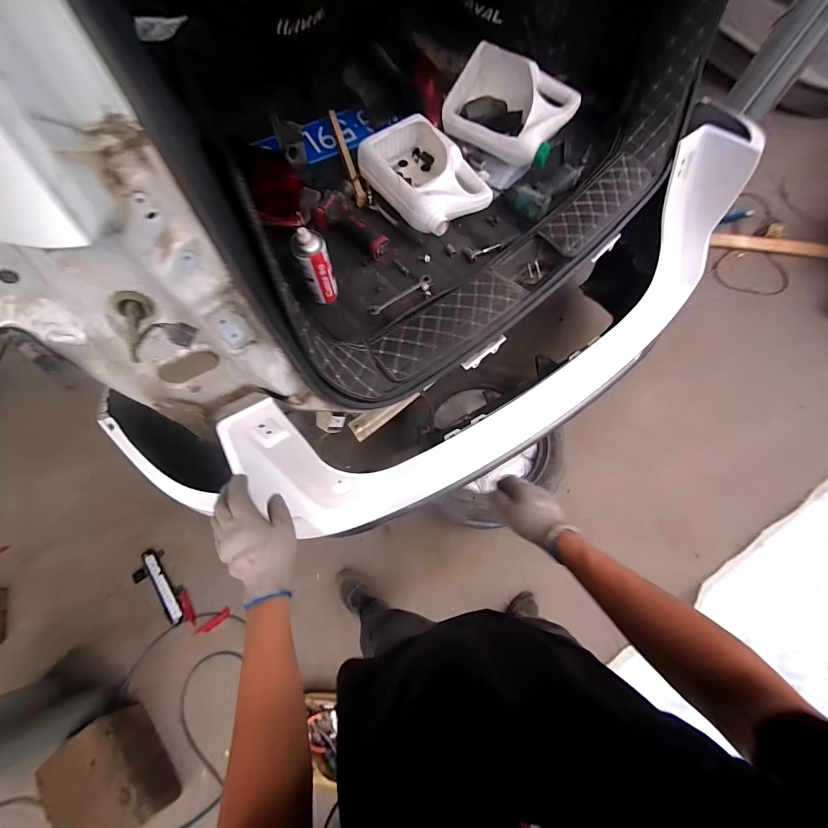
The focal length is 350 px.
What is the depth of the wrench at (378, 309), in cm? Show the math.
Edges: (373, 315), (432, 279)
Real span across the view ≈ 15.9 cm
Apparent span = √((432 − 373)² + (315 − 279)²) = 69 px
Distance from the camera = focal length × real span / apparent span = 350 × 15.9 / 69 = 80.7 cm
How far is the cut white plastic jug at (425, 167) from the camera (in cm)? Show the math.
Edges: (368, 137), (444, 234)
Real span across the view ≈ 30.3 cm
Apparent span = √((444 − 368)² + (234 − 137)²) = 123 px
Distance from the camera = focal length × real span / apparent span = 350 × 30.3 / 123 = 86.2 cm
